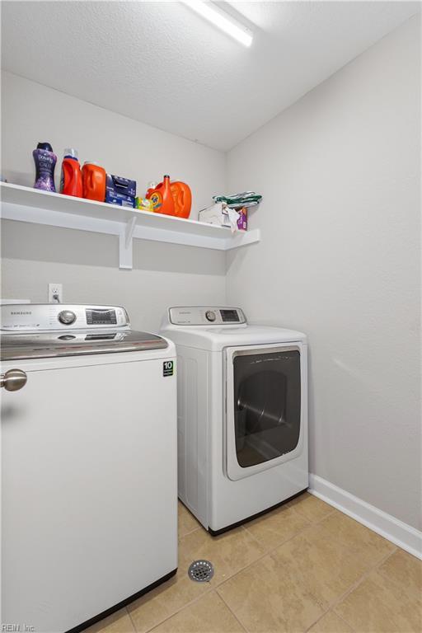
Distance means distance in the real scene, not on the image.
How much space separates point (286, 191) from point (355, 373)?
1.25 m

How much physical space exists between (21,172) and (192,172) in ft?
3.93

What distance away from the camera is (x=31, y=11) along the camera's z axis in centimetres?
134

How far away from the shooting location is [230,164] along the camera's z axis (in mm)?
2512

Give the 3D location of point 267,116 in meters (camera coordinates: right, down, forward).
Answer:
(0.40, -1.42, 2.08)

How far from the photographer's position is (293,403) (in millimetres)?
1717

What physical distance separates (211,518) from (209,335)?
898mm

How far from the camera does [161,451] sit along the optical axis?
45.1 inches

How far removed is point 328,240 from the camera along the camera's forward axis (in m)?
1.73

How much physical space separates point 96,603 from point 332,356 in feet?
4.96

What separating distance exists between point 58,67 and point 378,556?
2980mm

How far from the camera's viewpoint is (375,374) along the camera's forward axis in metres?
1.51

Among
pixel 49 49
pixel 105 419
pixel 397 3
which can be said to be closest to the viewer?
pixel 105 419

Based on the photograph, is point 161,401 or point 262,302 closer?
point 161,401

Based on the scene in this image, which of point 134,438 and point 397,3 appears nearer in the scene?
point 134,438

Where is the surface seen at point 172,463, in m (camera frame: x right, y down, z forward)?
(-0.15, 0.59, 1.18)

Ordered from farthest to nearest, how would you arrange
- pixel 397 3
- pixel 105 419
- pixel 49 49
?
pixel 49 49 → pixel 397 3 → pixel 105 419

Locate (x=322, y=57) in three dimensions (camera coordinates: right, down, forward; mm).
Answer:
(601, -1394, 1580)

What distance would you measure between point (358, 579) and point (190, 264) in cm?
204

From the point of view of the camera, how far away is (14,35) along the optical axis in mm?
1451

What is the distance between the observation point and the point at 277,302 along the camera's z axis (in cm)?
206

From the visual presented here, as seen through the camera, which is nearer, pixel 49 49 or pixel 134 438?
pixel 134 438

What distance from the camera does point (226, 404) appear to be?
1436mm
